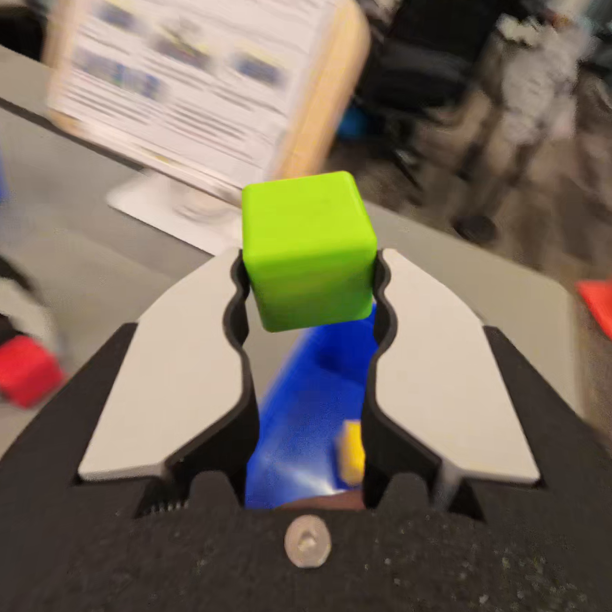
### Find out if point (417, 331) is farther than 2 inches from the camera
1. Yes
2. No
1

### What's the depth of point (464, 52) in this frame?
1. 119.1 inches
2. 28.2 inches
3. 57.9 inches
3

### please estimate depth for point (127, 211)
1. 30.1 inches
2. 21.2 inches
2

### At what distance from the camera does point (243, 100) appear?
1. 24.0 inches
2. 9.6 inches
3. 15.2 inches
3

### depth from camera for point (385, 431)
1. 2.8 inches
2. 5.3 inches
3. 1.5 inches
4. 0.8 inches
1

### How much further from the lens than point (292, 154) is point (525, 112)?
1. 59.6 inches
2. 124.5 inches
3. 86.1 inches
1

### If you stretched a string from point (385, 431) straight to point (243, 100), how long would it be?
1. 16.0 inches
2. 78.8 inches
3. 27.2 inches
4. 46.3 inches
1

